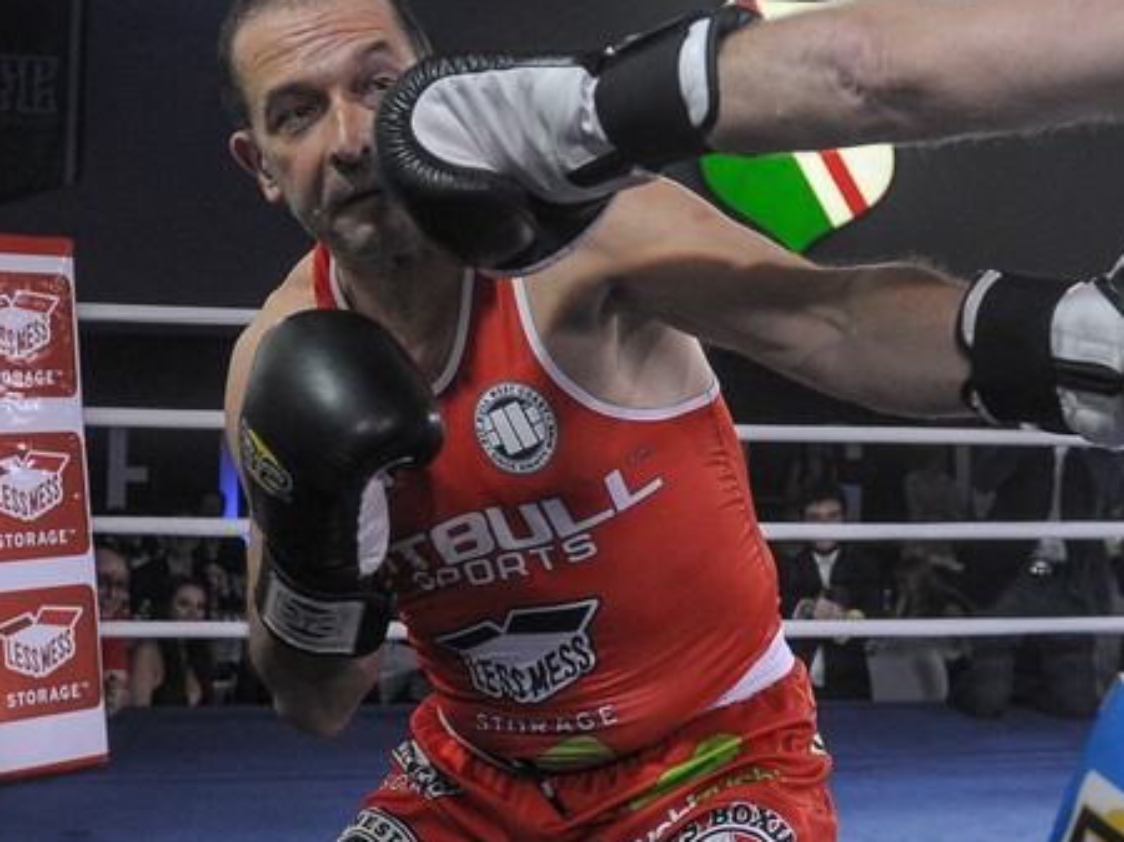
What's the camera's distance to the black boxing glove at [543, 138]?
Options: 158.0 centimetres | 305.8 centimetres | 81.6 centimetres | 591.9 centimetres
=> 158.0 centimetres
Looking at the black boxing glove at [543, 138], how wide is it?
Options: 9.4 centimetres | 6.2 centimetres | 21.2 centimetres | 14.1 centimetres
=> 14.1 centimetres
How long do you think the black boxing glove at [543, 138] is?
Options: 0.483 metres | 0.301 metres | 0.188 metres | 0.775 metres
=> 0.301 metres
